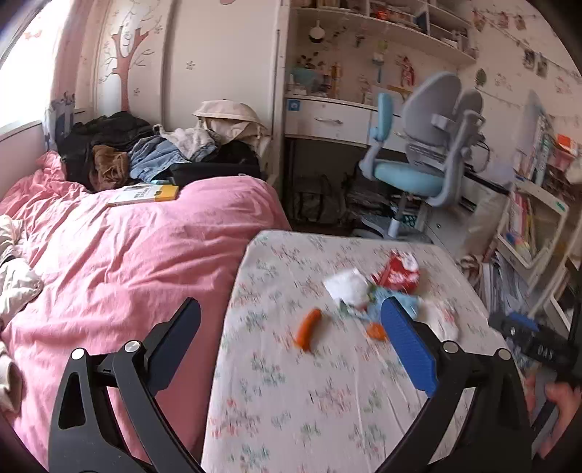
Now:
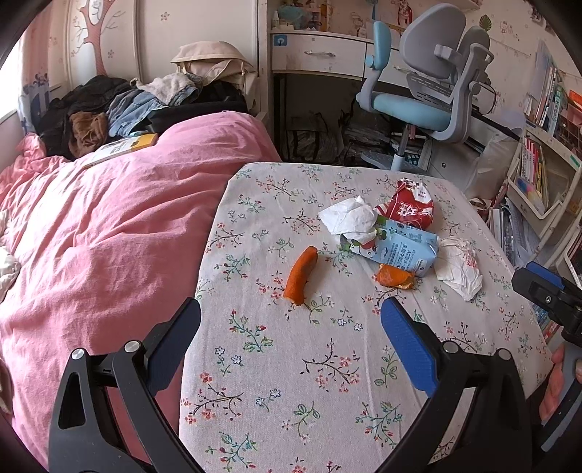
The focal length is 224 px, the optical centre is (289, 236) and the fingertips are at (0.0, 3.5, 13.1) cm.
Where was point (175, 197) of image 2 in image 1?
[203, 256]
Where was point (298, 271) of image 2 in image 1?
[305, 326]
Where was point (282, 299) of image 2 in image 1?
[292, 347]
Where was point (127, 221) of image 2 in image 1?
[161, 271]
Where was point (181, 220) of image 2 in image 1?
[209, 277]
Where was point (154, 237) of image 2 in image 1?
[186, 289]
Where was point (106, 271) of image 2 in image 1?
[145, 312]
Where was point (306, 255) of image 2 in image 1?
[312, 314]
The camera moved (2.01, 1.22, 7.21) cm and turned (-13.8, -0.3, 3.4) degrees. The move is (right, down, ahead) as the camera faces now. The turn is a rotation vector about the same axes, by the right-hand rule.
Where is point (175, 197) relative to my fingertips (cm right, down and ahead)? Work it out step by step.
Same point in image 1: (203, 256)
Lens distortion: too large to triangulate
Depth ≈ 29.9 cm
Right of the camera ≈ -17.0 cm
Down from the camera ≈ -5.9 cm
From the fingertips = (right, down, depth) - fingertips = (-17.0, -5.9, 29.9) - (0.0, 3.5, 13.1) = (-17.0, -9.4, 16.8) cm
Between the fingers? no
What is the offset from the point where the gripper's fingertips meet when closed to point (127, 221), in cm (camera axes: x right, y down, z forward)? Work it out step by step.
Same point in image 1: (161, 271)
Lens distortion: too large to triangulate
Depth ≈ 24.6 cm
Right of the camera ≈ -22.0 cm
Down from the camera ≈ -2.1 cm
From the fingertips = (right, down, depth) - fingertips = (-22.0, -2.1, 24.6) - (0.0, 3.5, 13.1) = (-22.0, -5.6, 11.5) cm
Between the fingers? no
